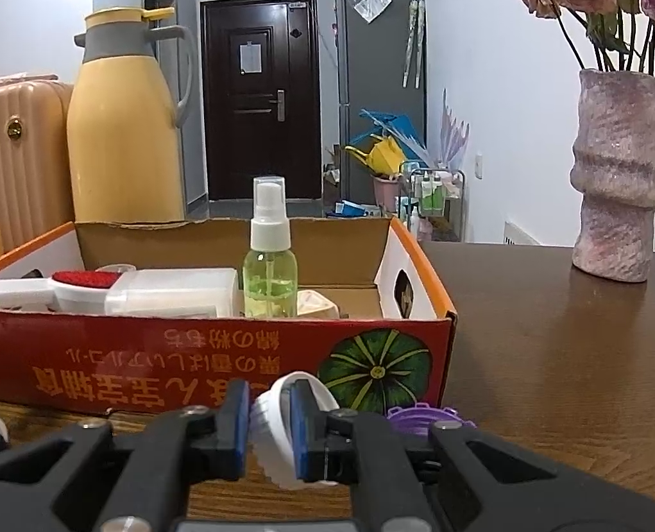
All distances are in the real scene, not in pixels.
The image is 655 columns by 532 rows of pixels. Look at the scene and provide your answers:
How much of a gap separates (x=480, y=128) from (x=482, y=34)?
374mm

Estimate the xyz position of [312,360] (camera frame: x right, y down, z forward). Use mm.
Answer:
(-7, 47, 235)

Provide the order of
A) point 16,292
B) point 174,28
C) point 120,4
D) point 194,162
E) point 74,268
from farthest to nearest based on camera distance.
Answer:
point 194,162 → point 120,4 → point 174,28 → point 74,268 → point 16,292

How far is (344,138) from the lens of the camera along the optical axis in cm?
301.8

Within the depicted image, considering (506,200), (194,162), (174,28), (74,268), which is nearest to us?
(74,268)

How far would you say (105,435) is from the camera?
0.078m

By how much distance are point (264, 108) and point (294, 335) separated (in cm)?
460.0

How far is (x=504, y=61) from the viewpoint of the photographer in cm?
143.9

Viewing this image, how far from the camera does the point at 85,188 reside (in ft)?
1.643

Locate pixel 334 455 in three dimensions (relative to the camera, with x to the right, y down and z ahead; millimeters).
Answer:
(2, 37, 89)

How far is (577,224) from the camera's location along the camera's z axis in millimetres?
1012

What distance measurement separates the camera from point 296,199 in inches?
186.98

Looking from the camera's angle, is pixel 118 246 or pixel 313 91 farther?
pixel 313 91

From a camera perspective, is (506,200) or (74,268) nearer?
(74,268)

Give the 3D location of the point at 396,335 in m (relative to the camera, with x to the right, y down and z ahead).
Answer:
(0.034, 0.033, 0.230)

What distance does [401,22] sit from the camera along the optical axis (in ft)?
8.959

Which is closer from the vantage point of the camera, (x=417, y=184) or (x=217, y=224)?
(x=217, y=224)

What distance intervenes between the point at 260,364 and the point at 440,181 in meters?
1.838

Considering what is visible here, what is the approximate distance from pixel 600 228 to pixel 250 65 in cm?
448.0

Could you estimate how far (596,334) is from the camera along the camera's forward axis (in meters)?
0.368

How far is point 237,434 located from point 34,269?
1.194ft

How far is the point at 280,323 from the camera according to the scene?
0.227 metres

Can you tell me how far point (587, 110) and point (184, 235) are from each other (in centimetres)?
46.9
